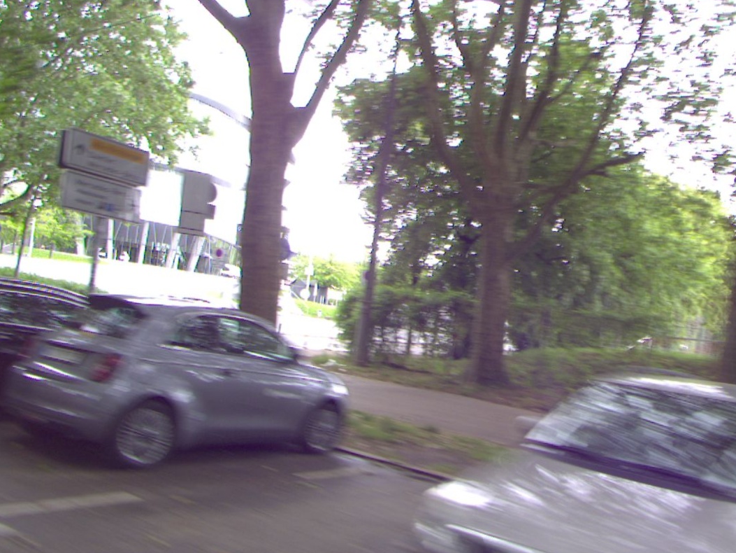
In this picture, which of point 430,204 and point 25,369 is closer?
point 25,369

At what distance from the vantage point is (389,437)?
30.8ft

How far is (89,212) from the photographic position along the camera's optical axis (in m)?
14.2

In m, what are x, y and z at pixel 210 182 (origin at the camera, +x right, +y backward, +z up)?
(-3.12, -14.74, 1.79)

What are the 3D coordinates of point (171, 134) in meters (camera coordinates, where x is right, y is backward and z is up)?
(-9.69, -37.29, 6.79)

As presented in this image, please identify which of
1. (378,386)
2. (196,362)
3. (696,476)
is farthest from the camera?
(378,386)

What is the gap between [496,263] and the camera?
1611 centimetres

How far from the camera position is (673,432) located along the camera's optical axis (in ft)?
14.4

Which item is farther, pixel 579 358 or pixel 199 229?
pixel 579 358

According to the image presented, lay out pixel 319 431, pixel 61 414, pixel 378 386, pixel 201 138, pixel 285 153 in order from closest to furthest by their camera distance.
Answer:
1. pixel 61 414
2. pixel 319 431
3. pixel 285 153
4. pixel 378 386
5. pixel 201 138

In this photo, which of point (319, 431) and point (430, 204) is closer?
point (319, 431)

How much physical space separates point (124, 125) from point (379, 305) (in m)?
21.3

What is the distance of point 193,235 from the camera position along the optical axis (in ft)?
48.2

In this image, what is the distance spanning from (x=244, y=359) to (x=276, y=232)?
3792mm

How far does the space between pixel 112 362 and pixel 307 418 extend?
7.63 ft

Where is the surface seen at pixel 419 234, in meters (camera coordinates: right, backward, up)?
(1.70, -22.49, 1.31)

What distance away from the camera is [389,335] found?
18.9m

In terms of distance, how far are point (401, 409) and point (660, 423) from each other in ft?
27.3

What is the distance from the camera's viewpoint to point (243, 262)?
1063 cm

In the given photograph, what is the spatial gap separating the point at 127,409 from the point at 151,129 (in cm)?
3118

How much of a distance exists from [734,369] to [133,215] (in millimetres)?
12096

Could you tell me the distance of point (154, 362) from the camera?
6.48m

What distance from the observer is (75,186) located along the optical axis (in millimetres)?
13941
